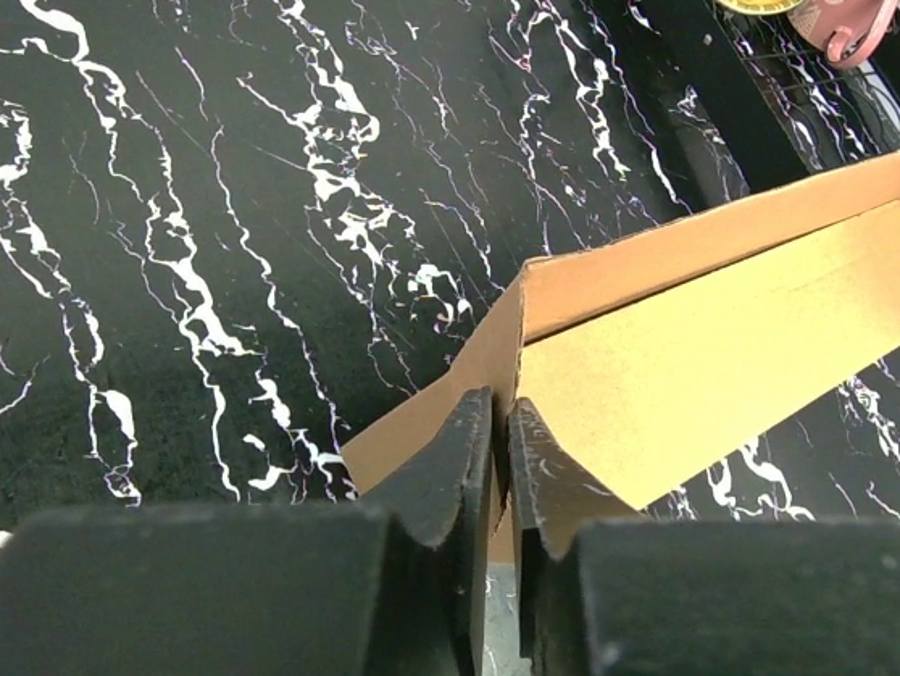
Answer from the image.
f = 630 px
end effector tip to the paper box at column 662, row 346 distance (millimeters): 86
